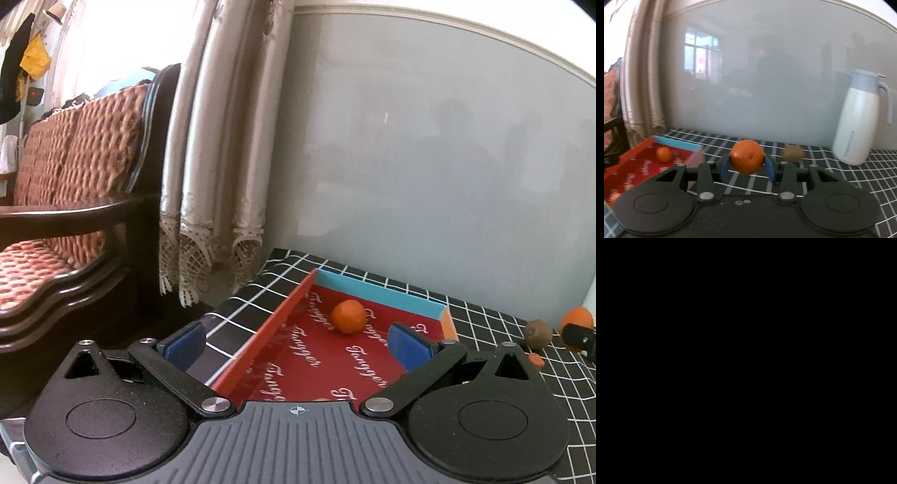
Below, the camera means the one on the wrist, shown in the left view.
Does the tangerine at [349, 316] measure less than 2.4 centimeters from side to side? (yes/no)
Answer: no
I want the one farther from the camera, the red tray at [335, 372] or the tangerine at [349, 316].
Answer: the tangerine
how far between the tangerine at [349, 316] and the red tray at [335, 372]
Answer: 6.7 centimeters
